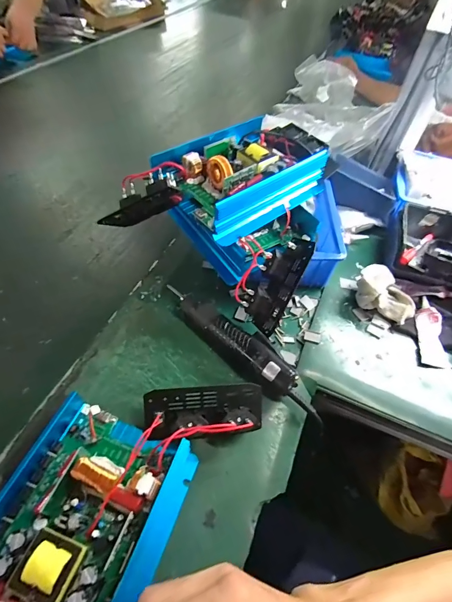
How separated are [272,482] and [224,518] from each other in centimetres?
6.5

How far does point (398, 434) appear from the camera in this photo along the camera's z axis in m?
0.47

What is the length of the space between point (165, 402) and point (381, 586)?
258mm

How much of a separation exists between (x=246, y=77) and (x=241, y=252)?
8.281ft

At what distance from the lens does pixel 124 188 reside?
1.548 feet

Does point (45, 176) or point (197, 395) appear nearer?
point (197, 395)

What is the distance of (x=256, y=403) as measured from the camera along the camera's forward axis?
409mm

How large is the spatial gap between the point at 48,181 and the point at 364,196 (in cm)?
123.0

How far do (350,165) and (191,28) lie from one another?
196.5cm

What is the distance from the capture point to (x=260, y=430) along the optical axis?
0.40m

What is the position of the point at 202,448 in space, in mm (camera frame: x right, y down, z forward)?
(-28, 174, 386)

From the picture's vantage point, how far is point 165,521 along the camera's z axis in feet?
1.10

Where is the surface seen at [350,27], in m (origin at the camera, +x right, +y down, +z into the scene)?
(0.502, -1.103, 1.316)

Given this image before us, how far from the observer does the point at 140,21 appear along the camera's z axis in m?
1.36

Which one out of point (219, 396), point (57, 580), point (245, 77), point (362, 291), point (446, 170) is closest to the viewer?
point (57, 580)

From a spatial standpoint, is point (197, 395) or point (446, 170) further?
point (446, 170)

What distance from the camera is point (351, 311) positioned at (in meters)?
0.53

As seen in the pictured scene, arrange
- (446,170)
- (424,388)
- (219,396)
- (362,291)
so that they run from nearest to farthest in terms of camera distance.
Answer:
(219,396), (424,388), (362,291), (446,170)

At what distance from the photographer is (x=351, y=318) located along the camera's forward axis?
20.63 inches

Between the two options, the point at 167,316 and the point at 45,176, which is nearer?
the point at 167,316

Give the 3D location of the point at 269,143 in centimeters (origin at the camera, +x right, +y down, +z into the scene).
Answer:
(7.3, -26.6, 55.0)

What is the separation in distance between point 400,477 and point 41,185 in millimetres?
1605

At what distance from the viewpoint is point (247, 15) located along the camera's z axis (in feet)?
6.68
